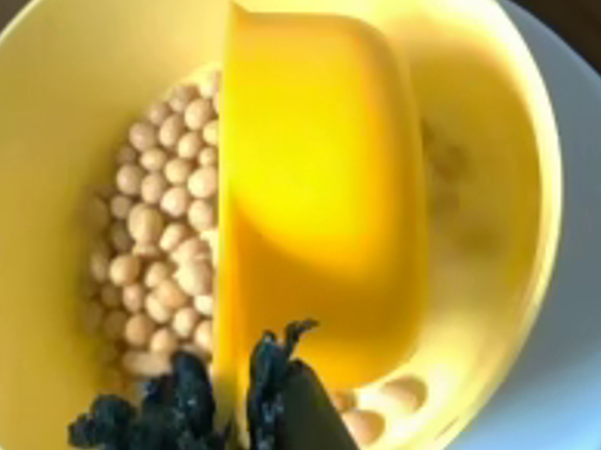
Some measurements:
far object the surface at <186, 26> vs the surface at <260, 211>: The surface at <186, 26>.
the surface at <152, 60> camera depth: 224 millimeters.
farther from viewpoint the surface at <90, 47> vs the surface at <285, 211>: The surface at <90, 47>.
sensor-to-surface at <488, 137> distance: 179 millimeters.
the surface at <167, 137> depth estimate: 225 millimeters.
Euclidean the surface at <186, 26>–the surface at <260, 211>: 89 millimeters.
